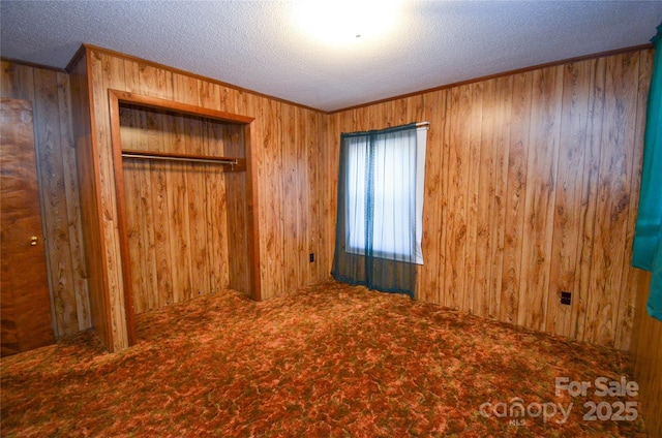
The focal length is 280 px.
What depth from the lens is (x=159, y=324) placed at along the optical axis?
2.81 m

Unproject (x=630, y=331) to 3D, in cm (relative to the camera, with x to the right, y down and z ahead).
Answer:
(241, 90, 227)

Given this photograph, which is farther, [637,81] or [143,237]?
[143,237]

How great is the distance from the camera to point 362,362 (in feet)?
7.25

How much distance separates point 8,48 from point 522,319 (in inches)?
192

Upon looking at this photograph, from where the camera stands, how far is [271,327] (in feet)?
9.07

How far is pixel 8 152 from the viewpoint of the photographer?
7.38 feet

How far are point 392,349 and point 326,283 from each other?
179 centimetres

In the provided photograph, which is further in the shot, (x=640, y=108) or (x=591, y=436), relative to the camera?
(x=640, y=108)

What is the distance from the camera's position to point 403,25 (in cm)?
190

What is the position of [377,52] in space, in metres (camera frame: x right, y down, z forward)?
(0.37, -1.34, 2.26)

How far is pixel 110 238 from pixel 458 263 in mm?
3299

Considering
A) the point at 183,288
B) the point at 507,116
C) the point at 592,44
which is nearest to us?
the point at 592,44

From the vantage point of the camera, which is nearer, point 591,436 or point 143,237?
point 591,436

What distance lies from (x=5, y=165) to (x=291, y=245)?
2.67 metres

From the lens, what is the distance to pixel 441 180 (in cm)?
316

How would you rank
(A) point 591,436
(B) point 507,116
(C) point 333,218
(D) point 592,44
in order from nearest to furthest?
(A) point 591,436, (D) point 592,44, (B) point 507,116, (C) point 333,218

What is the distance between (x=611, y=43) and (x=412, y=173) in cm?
182

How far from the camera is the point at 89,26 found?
187cm

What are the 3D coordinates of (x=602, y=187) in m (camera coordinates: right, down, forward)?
(2.24, -0.26, 2.33)

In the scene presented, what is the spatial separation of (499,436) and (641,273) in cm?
171

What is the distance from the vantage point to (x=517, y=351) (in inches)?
91.4

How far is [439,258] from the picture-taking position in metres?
3.22
